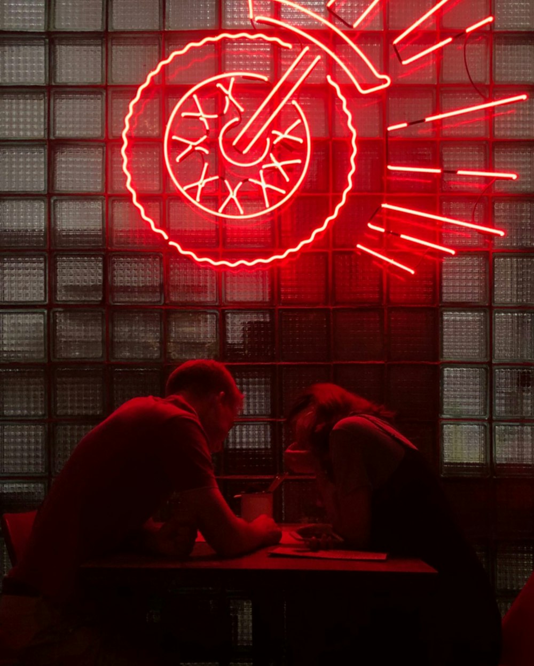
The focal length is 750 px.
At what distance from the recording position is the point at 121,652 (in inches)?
89.5

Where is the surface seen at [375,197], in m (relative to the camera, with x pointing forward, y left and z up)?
(3.77, -0.54, 0.68)

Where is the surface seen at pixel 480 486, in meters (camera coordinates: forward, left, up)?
(3.73, -1.06, -0.76)

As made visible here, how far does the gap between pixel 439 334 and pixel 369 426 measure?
1.23m

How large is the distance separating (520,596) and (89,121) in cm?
294

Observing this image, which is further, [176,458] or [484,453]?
[484,453]

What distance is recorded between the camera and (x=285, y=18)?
3.82m

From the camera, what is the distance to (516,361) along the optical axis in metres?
3.76

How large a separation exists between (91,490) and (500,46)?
3.00 metres

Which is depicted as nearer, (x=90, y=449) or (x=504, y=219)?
(x=90, y=449)

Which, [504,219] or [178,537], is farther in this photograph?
[504,219]

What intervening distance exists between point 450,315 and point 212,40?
1800mm

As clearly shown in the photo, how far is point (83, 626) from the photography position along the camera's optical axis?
2260mm

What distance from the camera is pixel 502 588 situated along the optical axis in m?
3.71

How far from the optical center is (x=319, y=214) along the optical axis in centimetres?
378

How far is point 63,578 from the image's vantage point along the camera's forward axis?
2303 mm

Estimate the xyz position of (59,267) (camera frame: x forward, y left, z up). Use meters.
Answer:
(3.80, 1.05, 0.33)

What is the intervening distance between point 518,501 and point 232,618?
152 cm

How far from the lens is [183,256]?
3.78m

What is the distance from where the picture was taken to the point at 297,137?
12.0ft

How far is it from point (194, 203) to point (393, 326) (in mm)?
1162
